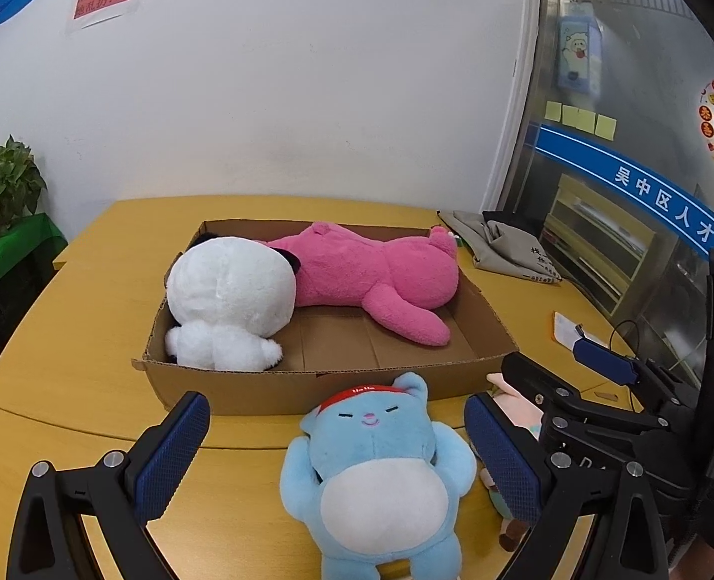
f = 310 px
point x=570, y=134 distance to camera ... 76.6 centimetres
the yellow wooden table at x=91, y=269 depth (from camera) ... 44.9 centimetres
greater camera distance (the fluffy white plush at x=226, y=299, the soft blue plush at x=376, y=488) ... the fluffy white plush
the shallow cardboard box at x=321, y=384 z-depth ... 29.0 centimetres
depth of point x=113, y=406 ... 26.0 centimetres
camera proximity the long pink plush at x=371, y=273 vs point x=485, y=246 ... the long pink plush at x=371, y=273
